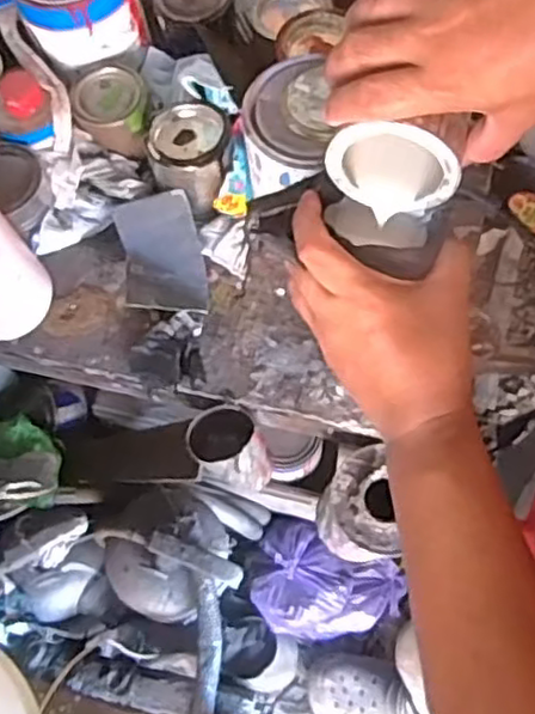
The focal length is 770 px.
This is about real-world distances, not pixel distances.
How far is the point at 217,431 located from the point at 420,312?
33.3 centimetres

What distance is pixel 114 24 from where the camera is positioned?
0.649 meters

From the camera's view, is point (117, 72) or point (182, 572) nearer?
point (117, 72)

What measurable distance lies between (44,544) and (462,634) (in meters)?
0.678

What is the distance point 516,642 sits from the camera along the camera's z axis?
360mm

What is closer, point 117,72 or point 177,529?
point 117,72

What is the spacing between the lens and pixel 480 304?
5.142 ft

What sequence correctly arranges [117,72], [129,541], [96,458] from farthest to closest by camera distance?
1. [96,458]
2. [129,541]
3. [117,72]

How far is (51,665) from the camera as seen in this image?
3.242 feet

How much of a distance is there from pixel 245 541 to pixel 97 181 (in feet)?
2.317

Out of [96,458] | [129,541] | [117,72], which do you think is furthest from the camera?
[96,458]

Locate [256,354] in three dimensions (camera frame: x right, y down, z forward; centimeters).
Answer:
(-1.0, -0.3, 63.3)

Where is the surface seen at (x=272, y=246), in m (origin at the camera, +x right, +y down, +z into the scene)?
(0.003, -0.065, 0.446)

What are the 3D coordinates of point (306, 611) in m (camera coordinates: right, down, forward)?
(0.056, 0.375, 1.156)

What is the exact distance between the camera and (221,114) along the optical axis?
0.641 m

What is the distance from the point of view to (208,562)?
86.5cm

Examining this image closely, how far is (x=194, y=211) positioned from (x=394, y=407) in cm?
30.1

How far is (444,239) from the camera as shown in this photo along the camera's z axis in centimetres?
45.9

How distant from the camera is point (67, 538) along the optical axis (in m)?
0.939

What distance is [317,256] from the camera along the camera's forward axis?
1.436ft

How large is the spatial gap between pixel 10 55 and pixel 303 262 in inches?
16.10

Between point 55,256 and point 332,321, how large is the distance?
32.5 cm
